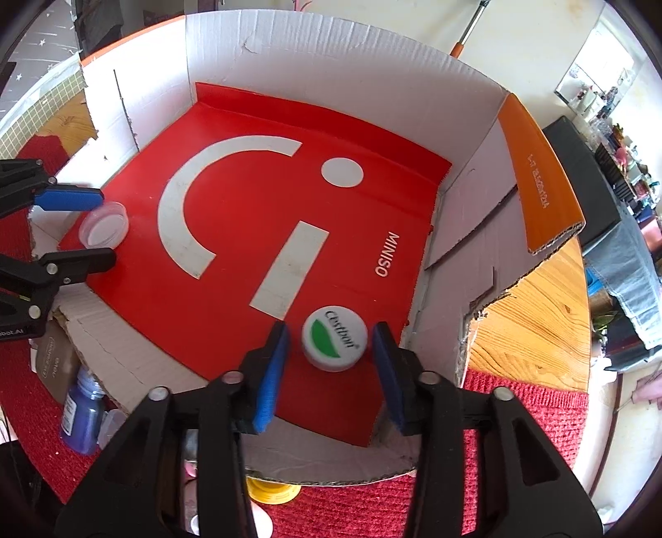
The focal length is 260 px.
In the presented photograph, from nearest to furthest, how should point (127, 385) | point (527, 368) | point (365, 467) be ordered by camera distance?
point (365, 467) < point (127, 385) < point (527, 368)

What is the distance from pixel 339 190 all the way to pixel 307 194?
0.077 ft

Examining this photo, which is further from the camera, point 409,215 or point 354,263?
point 409,215

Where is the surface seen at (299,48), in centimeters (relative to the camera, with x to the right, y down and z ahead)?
(-2.2, -16.5, 14.3)

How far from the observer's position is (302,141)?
198 millimetres

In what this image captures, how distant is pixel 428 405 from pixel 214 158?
210 mm

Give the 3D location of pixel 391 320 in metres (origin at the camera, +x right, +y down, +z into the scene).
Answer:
(0.036, 0.032, 0.142)

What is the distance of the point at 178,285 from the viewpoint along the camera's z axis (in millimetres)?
130

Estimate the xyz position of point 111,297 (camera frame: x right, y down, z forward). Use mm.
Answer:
(-134, 21, 114)

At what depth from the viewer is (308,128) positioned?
20.0 cm

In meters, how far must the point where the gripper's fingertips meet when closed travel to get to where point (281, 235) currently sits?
0.07

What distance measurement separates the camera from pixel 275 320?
131 millimetres

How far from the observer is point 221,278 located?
13.7 centimetres

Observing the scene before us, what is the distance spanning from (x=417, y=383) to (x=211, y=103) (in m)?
0.28

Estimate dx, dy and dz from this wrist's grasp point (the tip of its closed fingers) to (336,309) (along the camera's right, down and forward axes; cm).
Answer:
(0.3, -1.4, -0.7)

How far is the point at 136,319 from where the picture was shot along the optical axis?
0.371ft

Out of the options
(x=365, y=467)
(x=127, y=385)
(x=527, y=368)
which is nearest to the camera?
(x=365, y=467)

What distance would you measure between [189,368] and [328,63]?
0.720 feet

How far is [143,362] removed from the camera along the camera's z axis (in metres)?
0.10

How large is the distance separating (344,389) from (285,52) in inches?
9.26

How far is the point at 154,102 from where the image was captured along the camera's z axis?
159 mm

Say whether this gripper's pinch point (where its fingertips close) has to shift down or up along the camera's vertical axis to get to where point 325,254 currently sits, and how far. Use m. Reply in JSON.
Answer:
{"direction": "up", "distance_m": 0.042}

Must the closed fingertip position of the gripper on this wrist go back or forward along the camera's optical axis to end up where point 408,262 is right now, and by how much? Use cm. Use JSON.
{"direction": "forward", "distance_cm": 3.2}

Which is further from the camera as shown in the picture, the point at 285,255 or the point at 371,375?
the point at 285,255

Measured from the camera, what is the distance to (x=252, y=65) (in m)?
0.16

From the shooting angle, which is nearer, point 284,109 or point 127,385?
point 127,385

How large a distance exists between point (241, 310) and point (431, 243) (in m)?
0.13
